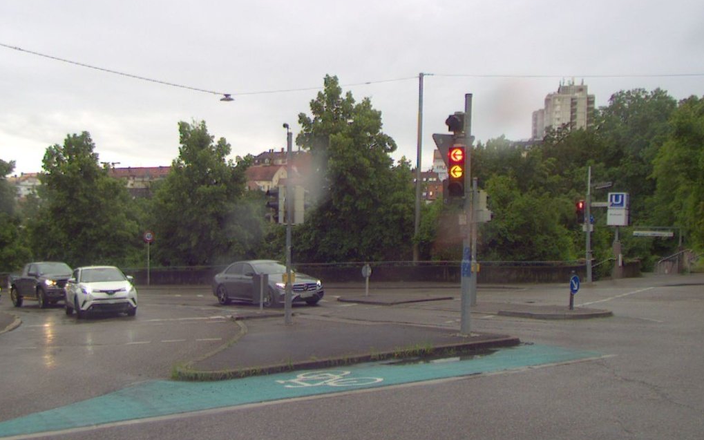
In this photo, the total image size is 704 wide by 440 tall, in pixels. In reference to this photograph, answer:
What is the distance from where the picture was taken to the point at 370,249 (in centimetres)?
3446

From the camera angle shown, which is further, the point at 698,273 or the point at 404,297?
the point at 698,273

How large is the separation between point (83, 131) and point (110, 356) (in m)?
37.1

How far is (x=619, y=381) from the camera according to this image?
8153 millimetres

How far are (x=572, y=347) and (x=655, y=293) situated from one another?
455 inches

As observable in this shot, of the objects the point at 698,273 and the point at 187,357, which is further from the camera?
the point at 698,273

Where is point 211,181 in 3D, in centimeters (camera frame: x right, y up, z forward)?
(-804, 212, 3820)

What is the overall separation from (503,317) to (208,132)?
29.1 meters

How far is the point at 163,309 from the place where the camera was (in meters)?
19.6

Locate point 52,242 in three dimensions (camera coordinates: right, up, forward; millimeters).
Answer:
(-19935, -1373, 42932)

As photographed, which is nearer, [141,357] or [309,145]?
[141,357]

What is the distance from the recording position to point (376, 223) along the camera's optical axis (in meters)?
33.8

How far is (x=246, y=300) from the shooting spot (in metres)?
21.7

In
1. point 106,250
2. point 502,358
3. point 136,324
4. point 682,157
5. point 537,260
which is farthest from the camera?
point 106,250

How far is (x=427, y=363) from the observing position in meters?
9.15

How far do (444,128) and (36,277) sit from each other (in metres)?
19.6

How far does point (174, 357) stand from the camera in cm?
876

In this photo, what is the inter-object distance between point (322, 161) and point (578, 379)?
90.1 feet

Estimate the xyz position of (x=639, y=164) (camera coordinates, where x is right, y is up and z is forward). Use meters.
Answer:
(31.41, 5.89, 81.39)

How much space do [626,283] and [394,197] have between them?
11705 millimetres

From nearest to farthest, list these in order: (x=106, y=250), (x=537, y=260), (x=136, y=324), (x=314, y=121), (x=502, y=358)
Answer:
(x=502, y=358), (x=136, y=324), (x=537, y=260), (x=314, y=121), (x=106, y=250)

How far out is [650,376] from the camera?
852 centimetres

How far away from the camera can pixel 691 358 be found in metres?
9.89
